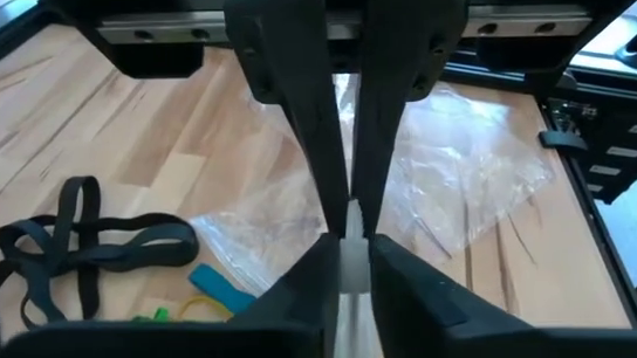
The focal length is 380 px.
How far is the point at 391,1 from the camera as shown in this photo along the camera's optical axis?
0.376 ft

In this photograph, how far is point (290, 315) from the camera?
0.199ft

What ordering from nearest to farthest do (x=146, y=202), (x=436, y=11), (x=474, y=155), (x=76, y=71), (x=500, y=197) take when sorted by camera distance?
(x=436, y=11) → (x=146, y=202) → (x=500, y=197) → (x=474, y=155) → (x=76, y=71)

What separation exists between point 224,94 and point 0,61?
311 millimetres

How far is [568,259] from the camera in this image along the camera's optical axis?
0.362 metres

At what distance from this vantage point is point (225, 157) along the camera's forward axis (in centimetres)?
42.2

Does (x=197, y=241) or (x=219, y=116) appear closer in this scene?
(x=197, y=241)

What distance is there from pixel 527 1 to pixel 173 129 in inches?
15.88

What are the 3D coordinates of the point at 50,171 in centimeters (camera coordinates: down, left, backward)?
(-0.8, 27.6, -39.0)

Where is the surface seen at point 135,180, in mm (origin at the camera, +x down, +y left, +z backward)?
(2, 188, -390)

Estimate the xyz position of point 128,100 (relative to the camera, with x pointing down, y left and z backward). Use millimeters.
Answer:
(-100, 240, -479)

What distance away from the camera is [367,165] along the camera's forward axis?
12.1cm

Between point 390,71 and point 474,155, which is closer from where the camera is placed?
point 390,71

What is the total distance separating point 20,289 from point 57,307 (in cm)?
3.8

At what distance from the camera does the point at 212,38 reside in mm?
138

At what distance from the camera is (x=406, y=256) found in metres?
0.086

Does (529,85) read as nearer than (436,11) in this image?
No

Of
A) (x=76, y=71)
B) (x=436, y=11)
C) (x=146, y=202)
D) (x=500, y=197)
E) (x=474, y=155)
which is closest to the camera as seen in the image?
(x=436, y=11)

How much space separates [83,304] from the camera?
294mm

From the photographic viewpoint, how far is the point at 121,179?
389mm

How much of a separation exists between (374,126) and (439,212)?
11.60 inches

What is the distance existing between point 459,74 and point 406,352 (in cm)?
55.4

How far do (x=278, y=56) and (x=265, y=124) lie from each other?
357 millimetres
